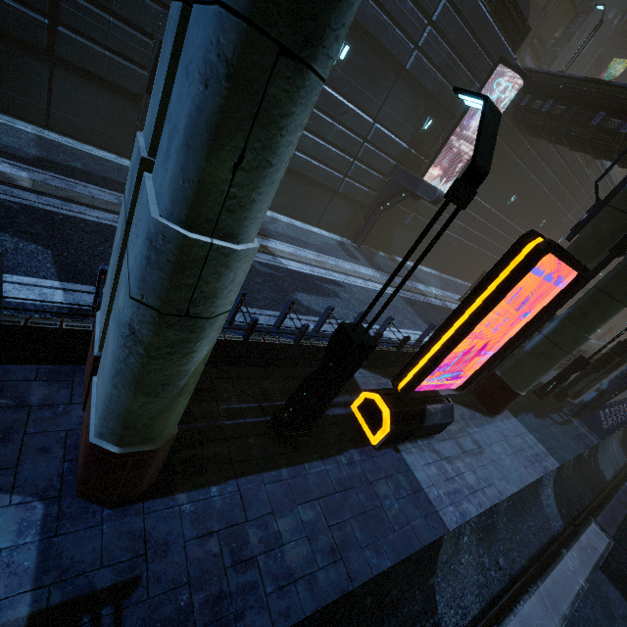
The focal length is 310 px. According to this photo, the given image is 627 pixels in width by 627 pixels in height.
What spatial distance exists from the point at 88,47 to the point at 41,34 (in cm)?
115

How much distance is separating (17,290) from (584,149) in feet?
78.5

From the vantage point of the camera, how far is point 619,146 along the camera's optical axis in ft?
47.2

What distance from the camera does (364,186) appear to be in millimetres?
17750

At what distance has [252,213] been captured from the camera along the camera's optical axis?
2.11 m

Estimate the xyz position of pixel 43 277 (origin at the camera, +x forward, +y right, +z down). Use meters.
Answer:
(5.84, -5.03, -0.67)

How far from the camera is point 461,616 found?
5.77 meters

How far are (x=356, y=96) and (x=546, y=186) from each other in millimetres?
18994

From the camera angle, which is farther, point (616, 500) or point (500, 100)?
point (500, 100)

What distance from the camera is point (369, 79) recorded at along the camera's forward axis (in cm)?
1413

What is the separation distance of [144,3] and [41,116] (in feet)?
16.4

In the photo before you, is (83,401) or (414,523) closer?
(83,401)

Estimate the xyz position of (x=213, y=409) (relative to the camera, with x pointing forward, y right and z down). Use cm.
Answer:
(542, -174, 165)

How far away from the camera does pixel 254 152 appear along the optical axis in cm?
185

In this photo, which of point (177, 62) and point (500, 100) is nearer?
point (177, 62)

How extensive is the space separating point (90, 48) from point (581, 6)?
1553 inches

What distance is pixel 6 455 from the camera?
3615 millimetres

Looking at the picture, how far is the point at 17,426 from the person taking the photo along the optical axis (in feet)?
12.7

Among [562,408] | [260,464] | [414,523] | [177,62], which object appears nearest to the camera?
[177,62]

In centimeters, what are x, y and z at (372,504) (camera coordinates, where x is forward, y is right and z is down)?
(550, 104, 334)

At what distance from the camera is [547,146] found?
21391 mm

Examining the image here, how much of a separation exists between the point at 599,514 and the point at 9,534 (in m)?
13.9

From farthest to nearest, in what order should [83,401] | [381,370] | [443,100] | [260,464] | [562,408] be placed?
[443,100] → [562,408] → [381,370] → [260,464] → [83,401]
